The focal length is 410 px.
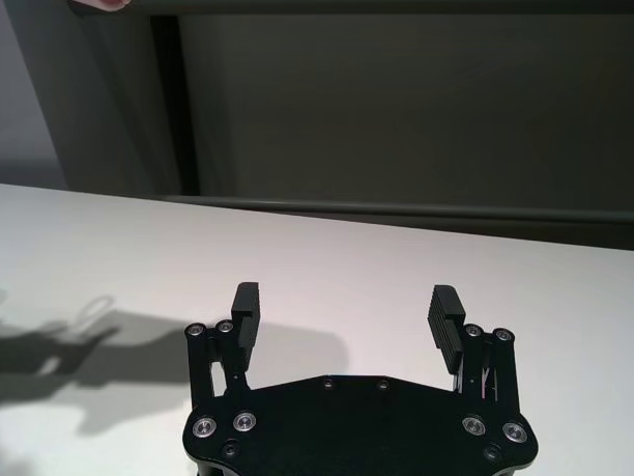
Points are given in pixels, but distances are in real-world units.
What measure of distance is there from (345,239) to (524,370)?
0.698 feet

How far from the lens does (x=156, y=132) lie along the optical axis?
35.88 inches

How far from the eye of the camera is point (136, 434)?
236mm

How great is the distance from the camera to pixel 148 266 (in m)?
0.391

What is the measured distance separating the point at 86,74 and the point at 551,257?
2.370 ft

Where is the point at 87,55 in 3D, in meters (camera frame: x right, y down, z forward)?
(-0.375, -0.298, 0.667)

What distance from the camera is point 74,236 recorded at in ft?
1.443

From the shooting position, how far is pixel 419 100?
85.3 centimetres

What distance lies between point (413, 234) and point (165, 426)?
0.983 ft

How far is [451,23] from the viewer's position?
778 millimetres

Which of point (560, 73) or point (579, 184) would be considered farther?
point (579, 184)

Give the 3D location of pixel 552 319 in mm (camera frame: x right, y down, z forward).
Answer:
(186, 65, 319)

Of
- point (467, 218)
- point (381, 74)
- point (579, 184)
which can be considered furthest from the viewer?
point (579, 184)

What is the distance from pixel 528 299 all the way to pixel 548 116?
0.658 m

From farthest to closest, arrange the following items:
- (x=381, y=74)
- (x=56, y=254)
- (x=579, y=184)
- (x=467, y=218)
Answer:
(x=579, y=184) → (x=381, y=74) → (x=467, y=218) → (x=56, y=254)

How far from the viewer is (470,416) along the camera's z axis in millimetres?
106

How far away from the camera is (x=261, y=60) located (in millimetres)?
851

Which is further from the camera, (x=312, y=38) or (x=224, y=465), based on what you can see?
(x=312, y=38)

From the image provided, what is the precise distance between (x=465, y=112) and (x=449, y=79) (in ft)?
0.258

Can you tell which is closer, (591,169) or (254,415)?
(254,415)

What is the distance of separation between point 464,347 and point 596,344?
0.225 metres

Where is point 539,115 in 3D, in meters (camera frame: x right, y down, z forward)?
(0.461, -0.254, 0.843)

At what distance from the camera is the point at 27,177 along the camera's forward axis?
0.633 metres
